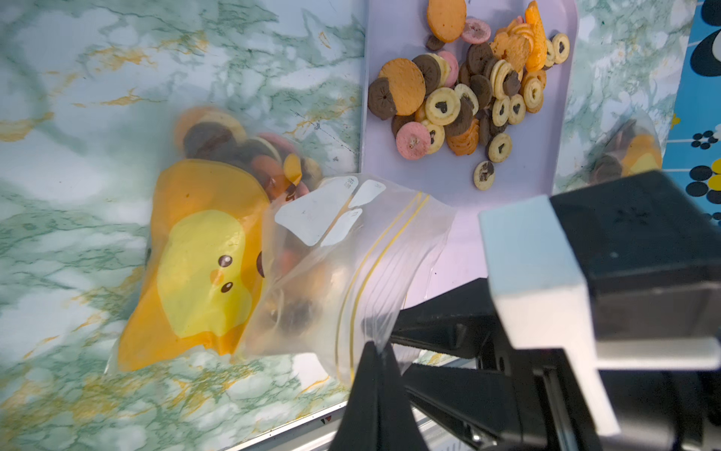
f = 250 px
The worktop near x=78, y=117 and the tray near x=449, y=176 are 289 mm apart.
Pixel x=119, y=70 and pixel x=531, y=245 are 237 mm apart.
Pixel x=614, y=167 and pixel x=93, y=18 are 546 mm apart.
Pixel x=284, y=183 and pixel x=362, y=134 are 87 mm apart.
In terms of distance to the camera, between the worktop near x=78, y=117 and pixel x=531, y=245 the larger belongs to the worktop near x=78, y=117.
